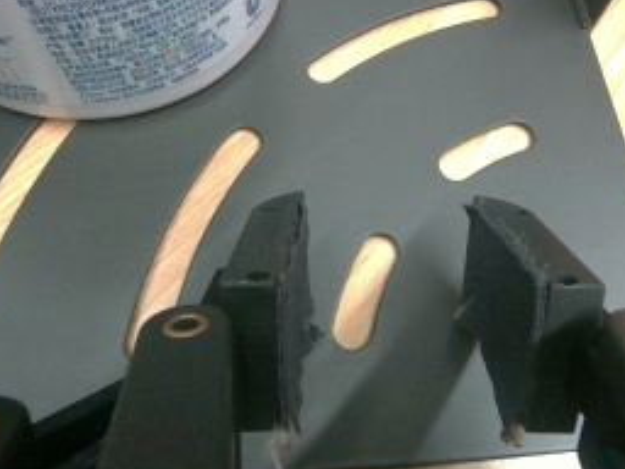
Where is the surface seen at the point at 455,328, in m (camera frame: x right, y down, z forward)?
(0.029, 0.019, 0.107)

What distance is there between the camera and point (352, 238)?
114 mm

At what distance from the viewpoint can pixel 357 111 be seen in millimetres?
126

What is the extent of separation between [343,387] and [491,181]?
0.188 feet

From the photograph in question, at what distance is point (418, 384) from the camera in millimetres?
103

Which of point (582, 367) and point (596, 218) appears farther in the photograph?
point (596, 218)

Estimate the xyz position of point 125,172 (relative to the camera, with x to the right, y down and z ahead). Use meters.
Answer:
(-0.042, -0.014, 0.120)

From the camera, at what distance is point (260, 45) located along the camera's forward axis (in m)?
0.133

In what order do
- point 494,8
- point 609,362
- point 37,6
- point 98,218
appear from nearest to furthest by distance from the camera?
point 609,362 → point 37,6 → point 98,218 → point 494,8

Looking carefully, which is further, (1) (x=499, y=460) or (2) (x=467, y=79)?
(2) (x=467, y=79)

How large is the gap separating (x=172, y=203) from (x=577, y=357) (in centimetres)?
8.5

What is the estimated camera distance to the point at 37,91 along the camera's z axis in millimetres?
112

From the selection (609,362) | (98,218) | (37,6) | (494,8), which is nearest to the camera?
(609,362)

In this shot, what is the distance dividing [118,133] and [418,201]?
0.232ft

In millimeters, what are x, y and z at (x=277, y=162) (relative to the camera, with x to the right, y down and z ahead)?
(-8, -17, 121)

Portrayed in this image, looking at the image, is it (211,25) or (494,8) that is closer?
(211,25)

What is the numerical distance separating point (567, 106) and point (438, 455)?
8.8 cm

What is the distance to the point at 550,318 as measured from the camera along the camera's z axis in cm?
6.6

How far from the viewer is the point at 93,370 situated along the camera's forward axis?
10.4 cm

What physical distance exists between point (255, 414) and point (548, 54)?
0.379 feet

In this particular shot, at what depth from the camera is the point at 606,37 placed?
13.7cm

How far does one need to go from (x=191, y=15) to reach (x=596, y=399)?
96 mm

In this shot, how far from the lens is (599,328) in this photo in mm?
65
